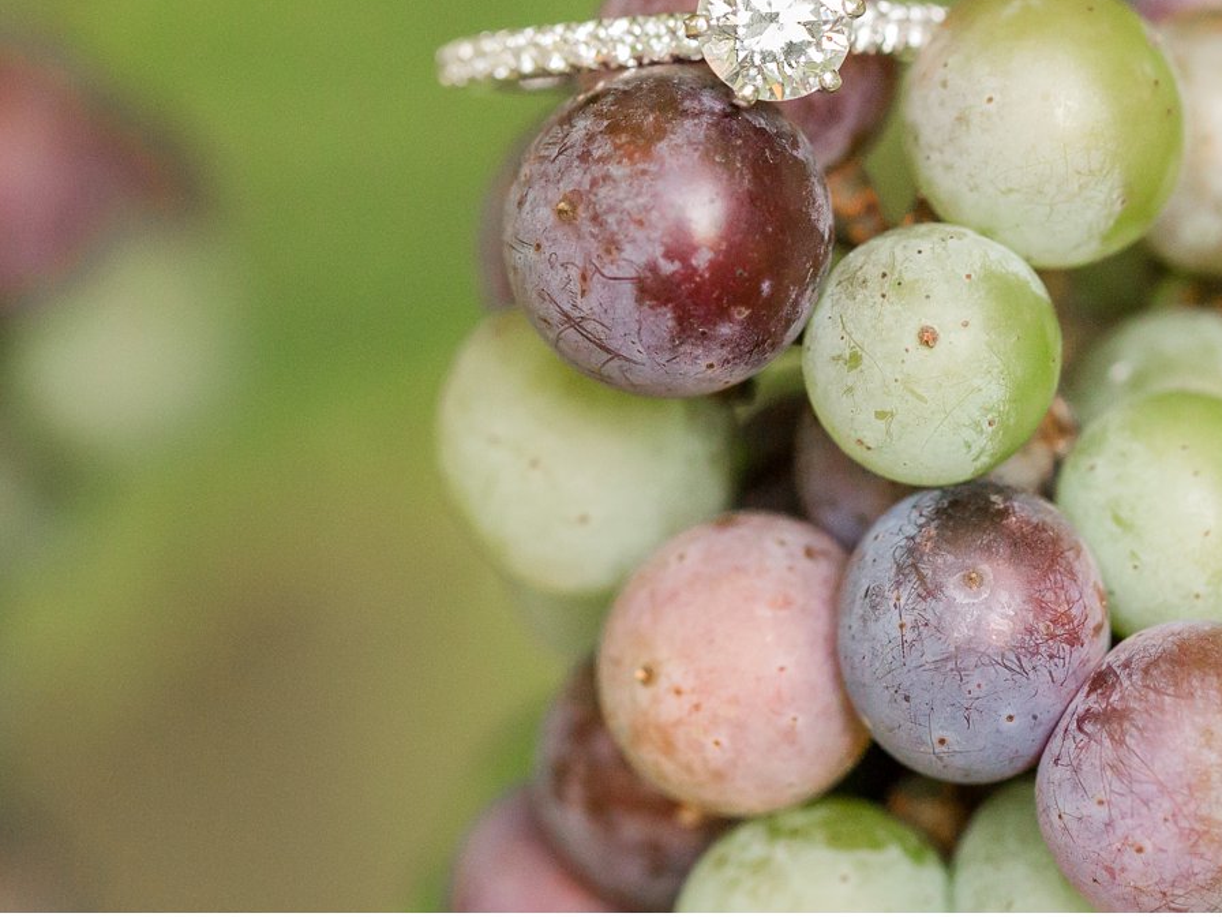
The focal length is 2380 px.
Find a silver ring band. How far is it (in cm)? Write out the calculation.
Position in the image: (640, 47)
Opposite edges: (437, 63), (943, 18)
Size in pixels = sqrt((943 - 437)**2 + (63 - 18)**2) = 508 px
Actual size ~ 2.0 cm
Distance from the camera = focal length * actual size / size in pixels = 2380 * 2.0 / 508 = 9.4 cm
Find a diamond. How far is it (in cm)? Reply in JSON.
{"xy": [773, 19], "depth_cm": 9.0}
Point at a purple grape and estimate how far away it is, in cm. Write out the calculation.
Position in the image: (668, 231)
Opposite edges: (606, 86), (731, 385)
Size in pixels = sqrt((731 - 606)**2 + (385 - 86)**2) = 324 px
Actual size ~ 1.2 cm
Distance from the camera = focal length * actual size / size in pixels = 2380 * 1.2 / 324 = 8.8 cm
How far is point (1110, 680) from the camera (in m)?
0.090
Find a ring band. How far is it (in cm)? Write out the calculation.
Position in the image: (713, 32)
Opposite edges: (437, 62), (943, 7)
Size in pixels = sqrt((943 - 437)**2 + (62 - 7)**2) = 509 px
Actual size ~ 2.0 cm
Distance from the camera = focal length * actual size / size in pixels = 2380 * 2.0 / 509 = 9.4 cm
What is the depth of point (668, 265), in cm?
8.6
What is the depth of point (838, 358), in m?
0.091
